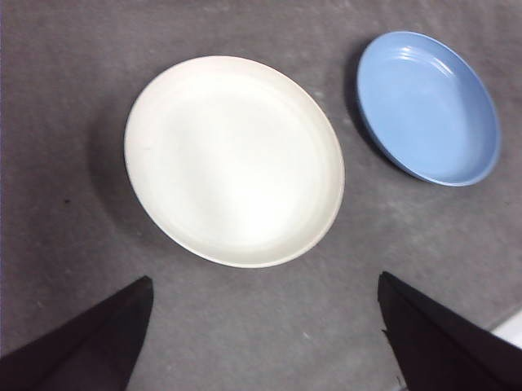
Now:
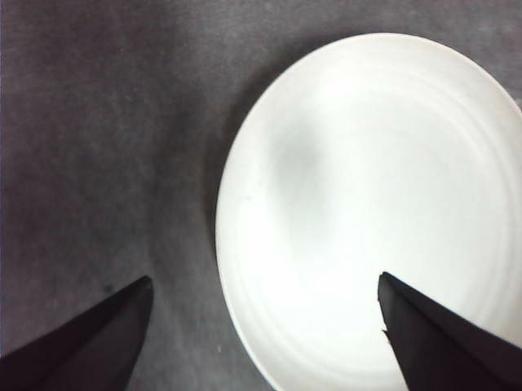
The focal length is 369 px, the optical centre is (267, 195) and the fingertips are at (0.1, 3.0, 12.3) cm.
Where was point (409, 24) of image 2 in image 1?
[240, 55]
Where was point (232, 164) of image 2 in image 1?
[132, 126]
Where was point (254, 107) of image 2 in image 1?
[142, 93]
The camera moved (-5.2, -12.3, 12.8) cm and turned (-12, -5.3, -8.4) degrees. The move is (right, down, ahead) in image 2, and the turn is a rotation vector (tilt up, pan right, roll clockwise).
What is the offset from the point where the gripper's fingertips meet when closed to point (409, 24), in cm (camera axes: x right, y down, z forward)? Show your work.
Match in image 1: (240, 55)
Lens distortion: small
Corrected for the turn = (240, 55) rotated by (12, 5.3, 8.4) degrees = (302, -43)
Parallax in x = 302 - 409 = -107 px
Pixels from centre = 302 - 267 = 35 px
Depth = (focal length * move right - pixels from centre * move ahead) / parallax = (369 * (-5.2) - 35 * 12.8) / (-107) = (-1918.8 - 448) / (-107) = -2366.8 / (-107) = 22.1 cm
Right of the camera = (x - centre x) * depth / focal length = (409 - 267) * 22.1 / 369 = 8.5 cm
Down from the camera = (y - centre y) * depth / focal length = (24 - 195) * 22.1 / 369 = -10.2 cm
From the fingertips = (right, down, depth) - fingertips = (8.5, -10.2, 22.1) - (0.1, 3.0, 12.3) = (8.4, -13.2, 9.8) cm
Between the fingers? no
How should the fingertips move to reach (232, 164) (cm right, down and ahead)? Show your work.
Match in image 1: (132, 126)
Lens distortion: small
Corrected for the turn = (132, 126) rotated by (12, 5.3, 8.4) degrees = (179, 27)
Parallax in y = 27 - 164 = -137 px
Pixels from centre = 27 - 195 = -168 px
Depth = (focal length * move down - pixels from centre * move ahead) / parallax = (369 * (-12.3) - (-168) * 12.8) / (-137) = (-4538.7 - (-2150.4)) / (-137) = -2388.3 / (-137) = 17.4 cm
Right of the camera = (x - centre x) * depth / focal length = (232 - 267) * 17.4 / 369 = -1.7 cm
Down from the camera = (y - centre y) * depth / focal length = (164 - 195) * 17.4 / 369 = -1.5 cm
From the fingertips = (right, down, depth) - fingertips = (-1.7, -1.5, 17.4) - (0.1, 3.0, 12.3) = (-1.8, -4.5, 5.1) cm
Between the fingers? no
